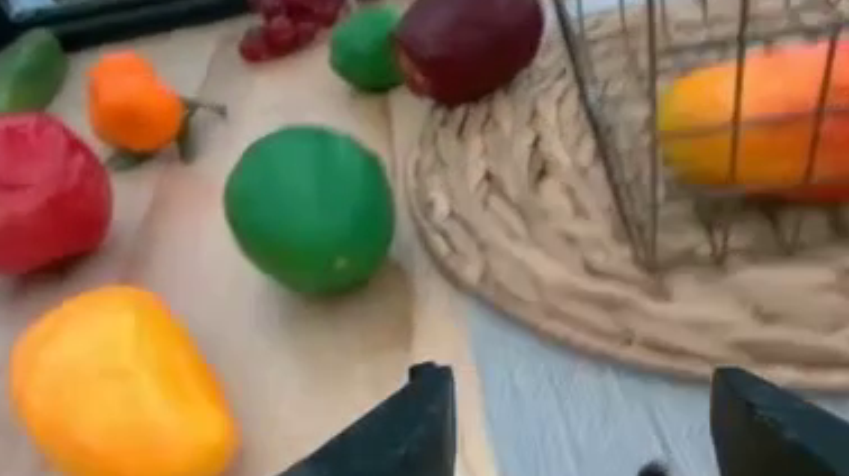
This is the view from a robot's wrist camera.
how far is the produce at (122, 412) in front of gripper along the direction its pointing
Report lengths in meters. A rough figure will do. 0.08 m
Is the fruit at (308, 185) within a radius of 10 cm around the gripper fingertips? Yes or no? No
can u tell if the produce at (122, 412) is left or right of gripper Left
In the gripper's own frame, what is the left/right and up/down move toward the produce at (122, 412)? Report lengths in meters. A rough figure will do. 0.13 m to the left, 0.06 m down
